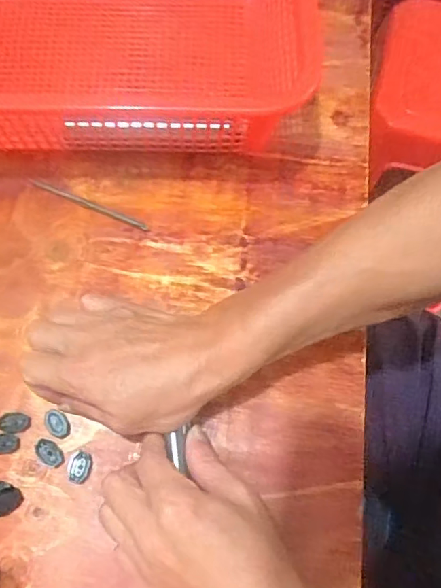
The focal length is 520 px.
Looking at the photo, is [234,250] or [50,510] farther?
[234,250]

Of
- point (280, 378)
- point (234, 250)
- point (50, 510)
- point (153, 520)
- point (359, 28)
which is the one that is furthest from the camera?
point (359, 28)

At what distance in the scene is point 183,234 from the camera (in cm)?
44.6

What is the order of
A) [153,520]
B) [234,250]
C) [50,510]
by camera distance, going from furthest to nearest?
[234,250]
[50,510]
[153,520]

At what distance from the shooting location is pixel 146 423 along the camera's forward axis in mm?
335

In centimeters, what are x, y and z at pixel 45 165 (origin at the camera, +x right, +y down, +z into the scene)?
(-15.4, -11.1, 46.2)

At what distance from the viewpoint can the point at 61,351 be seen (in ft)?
1.150

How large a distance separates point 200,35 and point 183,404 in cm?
37.8

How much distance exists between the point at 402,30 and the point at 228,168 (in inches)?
22.25

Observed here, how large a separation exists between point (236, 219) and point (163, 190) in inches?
2.75

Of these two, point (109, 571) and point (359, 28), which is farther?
point (359, 28)

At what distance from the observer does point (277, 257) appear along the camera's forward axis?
1.447 ft

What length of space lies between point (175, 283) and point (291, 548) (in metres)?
0.219

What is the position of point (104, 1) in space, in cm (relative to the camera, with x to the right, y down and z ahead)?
(-11.6, -28.6, 53.5)

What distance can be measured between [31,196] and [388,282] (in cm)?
30.4

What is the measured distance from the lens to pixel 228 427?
382mm

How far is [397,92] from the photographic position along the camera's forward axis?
0.810m

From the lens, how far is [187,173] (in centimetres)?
47.2

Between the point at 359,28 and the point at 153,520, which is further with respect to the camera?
the point at 359,28

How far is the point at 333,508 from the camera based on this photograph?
36.2 cm

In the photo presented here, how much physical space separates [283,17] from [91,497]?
41.9cm

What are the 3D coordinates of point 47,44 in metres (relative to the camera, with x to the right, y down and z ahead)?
(-0.169, -0.239, 0.520)

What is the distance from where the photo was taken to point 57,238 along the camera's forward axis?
437 millimetres
